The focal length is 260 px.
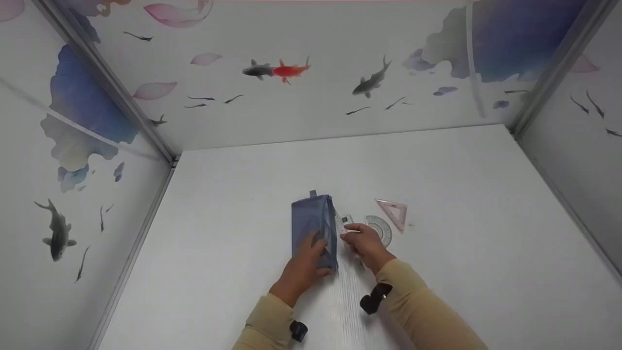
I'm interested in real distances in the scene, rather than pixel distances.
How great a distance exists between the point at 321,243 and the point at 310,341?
0.199 meters

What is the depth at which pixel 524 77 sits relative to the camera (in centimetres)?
72.8

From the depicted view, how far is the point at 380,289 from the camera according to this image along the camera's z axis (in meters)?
0.471

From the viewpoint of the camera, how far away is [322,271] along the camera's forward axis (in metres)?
0.552

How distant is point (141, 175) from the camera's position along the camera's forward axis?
0.839 metres

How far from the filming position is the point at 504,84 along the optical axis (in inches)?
29.24

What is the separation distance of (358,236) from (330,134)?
0.398m

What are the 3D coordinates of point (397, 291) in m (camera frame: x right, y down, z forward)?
(0.158, 0.204, 0.447)

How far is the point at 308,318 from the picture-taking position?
0.558 meters

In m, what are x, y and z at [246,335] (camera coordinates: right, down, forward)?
(-0.101, 0.271, 0.436)

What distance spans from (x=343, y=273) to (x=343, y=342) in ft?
0.453

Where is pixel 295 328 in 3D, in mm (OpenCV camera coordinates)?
(-20, 281, 473)

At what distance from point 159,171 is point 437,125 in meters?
0.973

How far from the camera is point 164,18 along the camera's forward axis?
2.010 feet

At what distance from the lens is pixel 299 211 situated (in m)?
0.720

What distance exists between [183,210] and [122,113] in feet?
1.154

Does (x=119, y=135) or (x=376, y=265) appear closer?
(x=376, y=265)

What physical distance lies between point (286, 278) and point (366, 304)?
16.1 centimetres

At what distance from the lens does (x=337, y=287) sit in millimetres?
590
